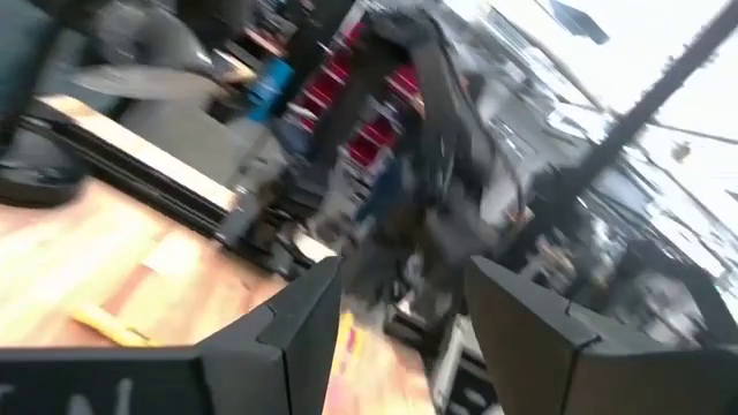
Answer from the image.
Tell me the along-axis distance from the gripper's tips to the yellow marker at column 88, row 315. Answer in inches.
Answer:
That'd be 7.8 in.
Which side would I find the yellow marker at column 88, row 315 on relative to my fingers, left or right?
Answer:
I'm going with left.
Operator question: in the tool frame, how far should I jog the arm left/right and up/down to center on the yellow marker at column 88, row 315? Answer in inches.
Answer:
Shift 11.0 in to the left and 6.2 in down.
